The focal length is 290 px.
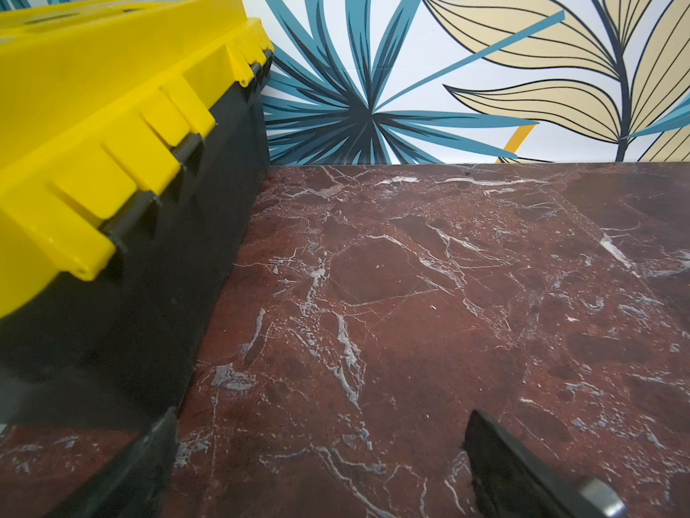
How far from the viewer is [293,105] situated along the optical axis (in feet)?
1.277

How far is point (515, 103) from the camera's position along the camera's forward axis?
0.396 metres

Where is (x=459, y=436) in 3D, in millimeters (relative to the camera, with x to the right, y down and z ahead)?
(66, 98, 178)

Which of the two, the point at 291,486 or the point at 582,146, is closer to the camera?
the point at 291,486

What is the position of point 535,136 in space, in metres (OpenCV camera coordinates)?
(0.260, -0.158, 0.424)

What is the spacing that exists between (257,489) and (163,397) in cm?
7.1

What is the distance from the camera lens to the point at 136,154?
111mm

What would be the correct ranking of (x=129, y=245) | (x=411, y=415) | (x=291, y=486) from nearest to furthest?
(x=129, y=245) → (x=291, y=486) → (x=411, y=415)

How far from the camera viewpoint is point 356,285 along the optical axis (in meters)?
0.256

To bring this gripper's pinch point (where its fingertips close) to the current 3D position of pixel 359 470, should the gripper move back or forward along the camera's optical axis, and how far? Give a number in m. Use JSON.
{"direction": "forward", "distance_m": 0.069}

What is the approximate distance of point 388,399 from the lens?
0.191m

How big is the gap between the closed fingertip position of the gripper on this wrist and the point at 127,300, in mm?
96

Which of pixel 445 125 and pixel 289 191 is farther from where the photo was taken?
pixel 445 125

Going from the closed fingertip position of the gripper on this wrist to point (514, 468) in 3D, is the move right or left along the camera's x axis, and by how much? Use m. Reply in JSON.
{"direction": "right", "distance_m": 0.049}

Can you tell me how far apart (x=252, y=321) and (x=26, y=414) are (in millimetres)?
132

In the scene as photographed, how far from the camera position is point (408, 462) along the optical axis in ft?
0.550

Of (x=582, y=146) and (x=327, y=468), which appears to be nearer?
(x=327, y=468)

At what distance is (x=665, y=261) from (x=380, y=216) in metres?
0.251

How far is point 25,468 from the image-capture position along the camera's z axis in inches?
6.13

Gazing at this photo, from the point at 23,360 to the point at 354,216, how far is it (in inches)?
10.83

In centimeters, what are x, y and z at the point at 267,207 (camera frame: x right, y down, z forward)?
(-9.3, -5.7, 33.8)

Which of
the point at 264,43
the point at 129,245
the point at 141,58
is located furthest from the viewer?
the point at 264,43

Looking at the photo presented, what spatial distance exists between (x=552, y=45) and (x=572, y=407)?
372 millimetres

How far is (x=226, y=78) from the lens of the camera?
208 millimetres

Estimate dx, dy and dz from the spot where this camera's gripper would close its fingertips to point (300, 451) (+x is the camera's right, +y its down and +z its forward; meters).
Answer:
(-0.018, 0.055, 0.074)

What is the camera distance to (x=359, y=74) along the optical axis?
36.9cm

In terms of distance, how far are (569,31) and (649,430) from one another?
0.380 m
